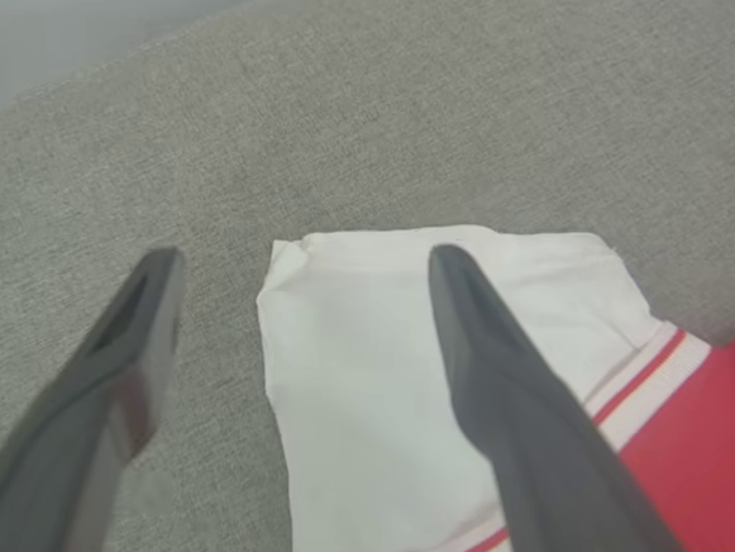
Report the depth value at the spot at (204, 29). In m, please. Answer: Roughly 0.284 meters
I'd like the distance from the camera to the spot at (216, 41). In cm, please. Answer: Roughly 28.2 centimeters
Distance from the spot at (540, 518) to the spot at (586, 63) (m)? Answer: Roughly 0.260 meters
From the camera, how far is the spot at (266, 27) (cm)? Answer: Roughly 28.5 centimeters
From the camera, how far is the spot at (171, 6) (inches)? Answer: Roughly 16.0 inches
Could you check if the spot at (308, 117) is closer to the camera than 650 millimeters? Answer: Yes
